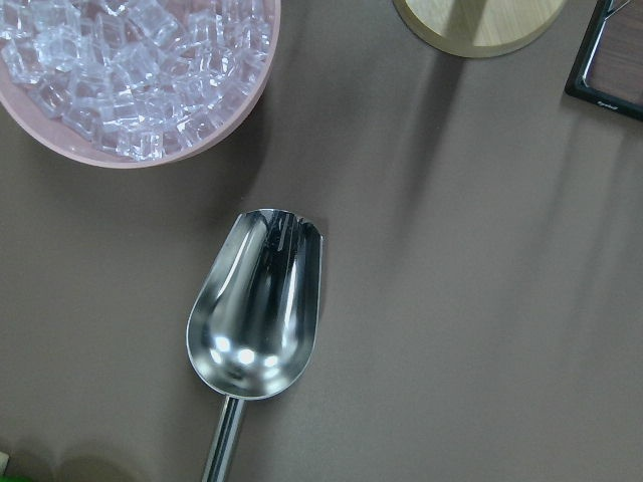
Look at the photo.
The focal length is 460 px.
3D distance between the point at (x=262, y=99) and the point at (x=369, y=426)	29 cm
3D dist the point at (x=415, y=353) to the point at (x=393, y=134)	18 cm
the point at (x=415, y=353) camera depth	39 cm
camera-to-point at (x=393, y=134) distance	39 cm
camera-to-point at (x=218, y=156) distance	39 cm
distance from camera to the point at (x=527, y=128)	38 cm
